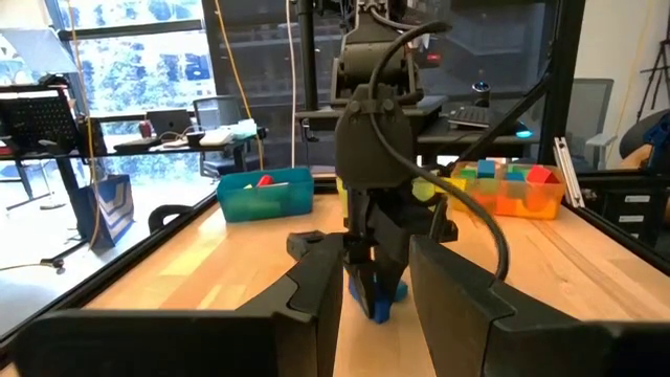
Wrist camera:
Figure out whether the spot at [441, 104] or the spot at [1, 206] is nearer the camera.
The spot at [441, 104] is in front.

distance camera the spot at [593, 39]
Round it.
264 centimetres or so.

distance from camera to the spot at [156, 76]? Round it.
Roughly 323 centimetres.

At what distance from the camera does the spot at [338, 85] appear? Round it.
Roughly 33 centimetres.

